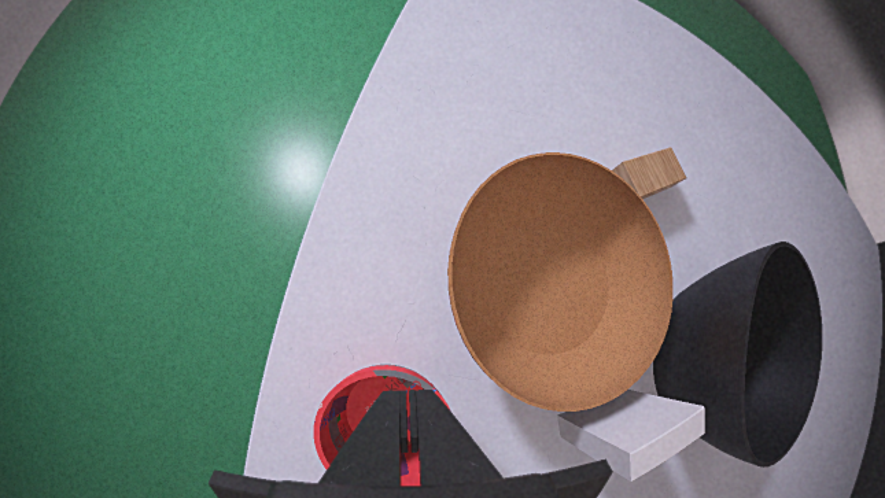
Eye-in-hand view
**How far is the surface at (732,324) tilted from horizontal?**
88°

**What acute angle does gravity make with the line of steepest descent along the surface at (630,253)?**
44°

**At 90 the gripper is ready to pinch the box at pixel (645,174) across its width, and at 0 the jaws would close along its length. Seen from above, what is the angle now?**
19°

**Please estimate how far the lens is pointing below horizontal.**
76°

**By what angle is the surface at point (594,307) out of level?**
0°

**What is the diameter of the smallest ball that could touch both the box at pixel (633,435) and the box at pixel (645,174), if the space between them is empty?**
13 cm

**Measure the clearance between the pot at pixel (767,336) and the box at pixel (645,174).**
7 cm

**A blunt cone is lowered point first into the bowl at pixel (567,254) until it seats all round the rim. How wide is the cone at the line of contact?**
14 cm

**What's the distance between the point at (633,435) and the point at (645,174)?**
17 cm

